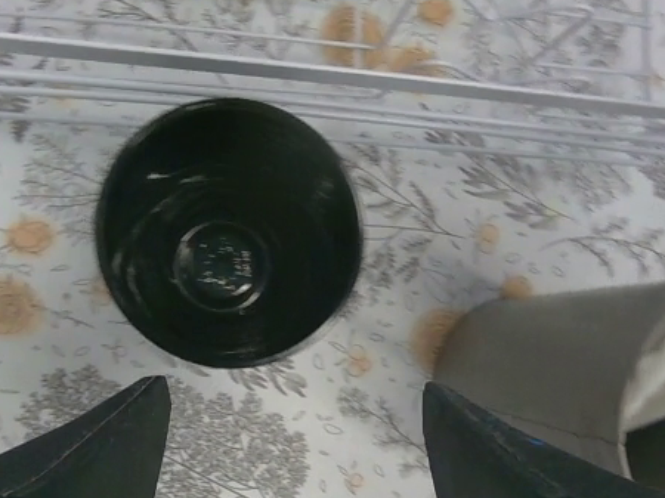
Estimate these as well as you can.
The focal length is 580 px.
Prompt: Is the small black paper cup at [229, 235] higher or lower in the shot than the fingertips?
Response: Higher

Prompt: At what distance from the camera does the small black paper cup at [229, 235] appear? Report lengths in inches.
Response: 10.8 inches

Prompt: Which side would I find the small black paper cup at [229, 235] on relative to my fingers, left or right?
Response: Left

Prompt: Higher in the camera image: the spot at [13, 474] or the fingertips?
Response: The fingertips

